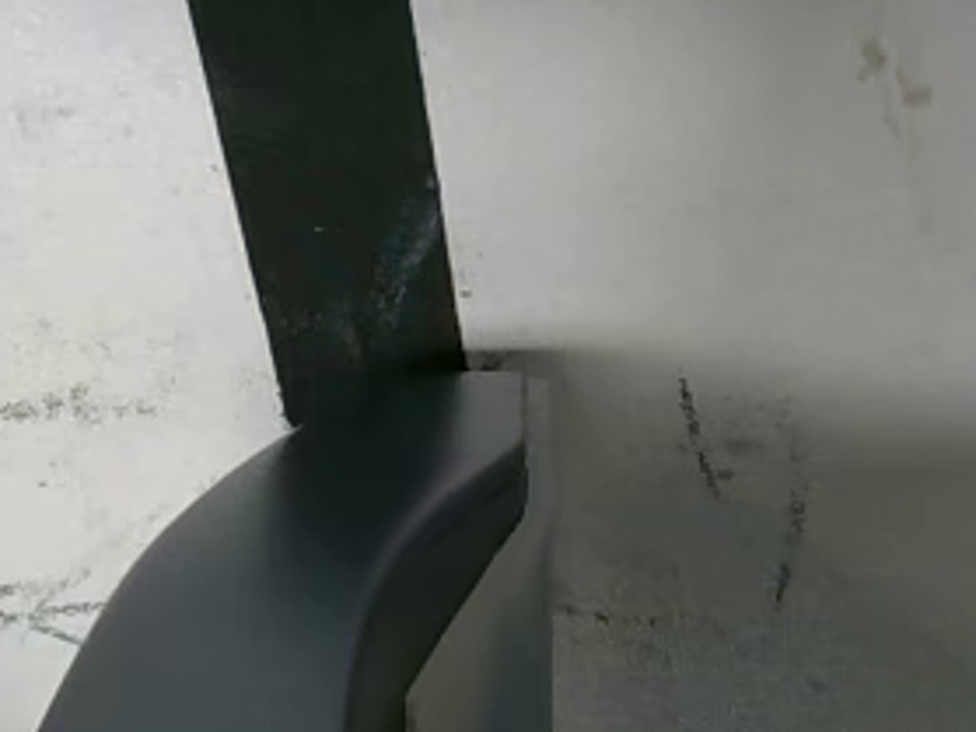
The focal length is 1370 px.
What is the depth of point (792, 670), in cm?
15.4
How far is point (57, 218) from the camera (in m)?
0.129
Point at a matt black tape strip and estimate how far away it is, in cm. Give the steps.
Position in the image: (313, 89)
Opposite edges: (213, 106), (420, 74)
Size in pixels = √((420 - 213)² + (106 - 74)²) = 209 px
True size ≈ 1.9 cm
Distance = focal length · true size / size in pixels = 1370 · 1.9 / 209 = 12.5 cm
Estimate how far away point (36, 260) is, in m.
0.131
